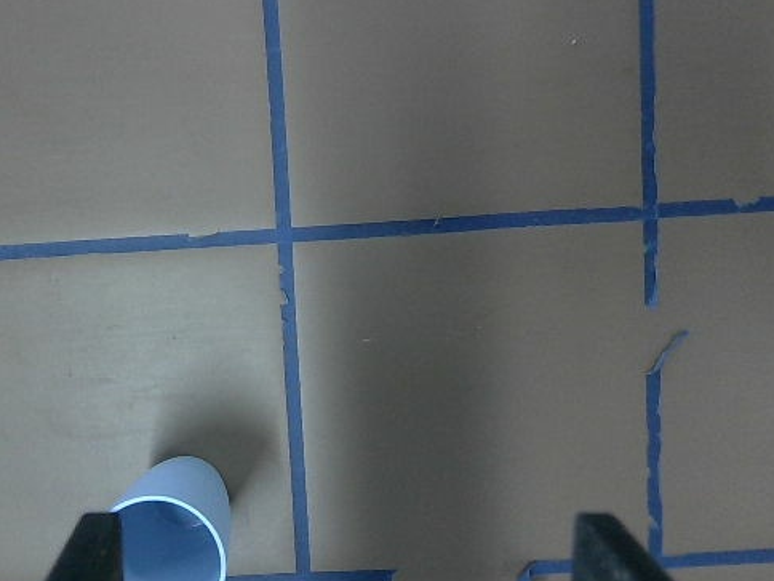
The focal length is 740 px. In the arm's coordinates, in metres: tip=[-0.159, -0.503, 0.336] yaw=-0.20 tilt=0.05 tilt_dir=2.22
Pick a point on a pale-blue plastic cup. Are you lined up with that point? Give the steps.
Pale-blue plastic cup: pixel (181, 535)
Where the gripper would land: (320, 313)
Offset right in the picture ≈ -0.097 m
Offset up in the picture ≈ -0.151 m
Picture right, in the arm's axes = (cos(yaw), sin(yaw)) = (cos(-0.20), sin(-0.20)) = (0.980, -0.199)
Picture up, in the arm's axes = (-sin(yaw), cos(yaw)) = (0.199, 0.980)
Move = offset right · picture right + offset up · picture up = -0.097 · (0.980, -0.199) + (-0.151) · (0.199, 0.980) = (-0.125, -0.129) m
Target = tip + move = (-0.159, -0.503) + (-0.125, -0.129) = (-0.284, -0.632) m
Distance to move = √((-0.125)² + (-0.129)²) = 0.180 m
Lined up (within 0.02 m)? 0.180 ≥ 0.02, so no
